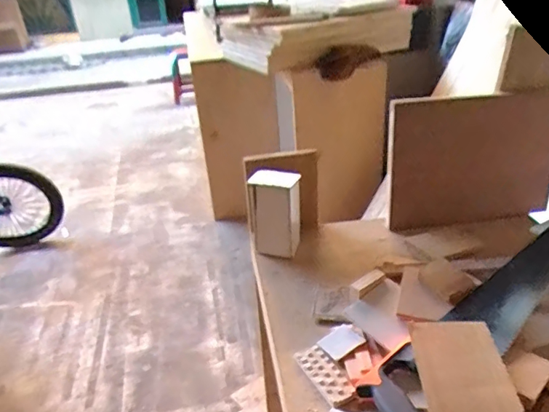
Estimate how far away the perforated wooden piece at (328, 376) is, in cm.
64.5
